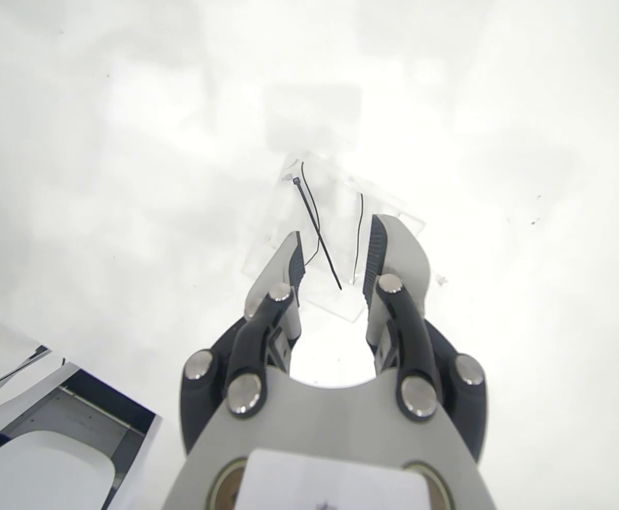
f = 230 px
(1) Answer this for the image: the surface at <463, 394> closer to the camera than the surface at <576, 158>?
Solution: yes
(2) Figure out whether the surface at <76, 482> or the surface at <90, 320> is nearer the camera.
Solution: surface at <90, 320>
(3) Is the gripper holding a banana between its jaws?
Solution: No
(4) Does the camera see the counter at <139, 131> from a shorter distance than the surface at <593, 488>?
Solution: yes
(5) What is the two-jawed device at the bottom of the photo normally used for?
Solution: Grasping and picking up objects
(6) What distance is there between the surface at <602, 336> and the counter at <139, 131>? Measure in centimeters. Leave out the unit.
Solution: 42
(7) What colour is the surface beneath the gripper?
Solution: White
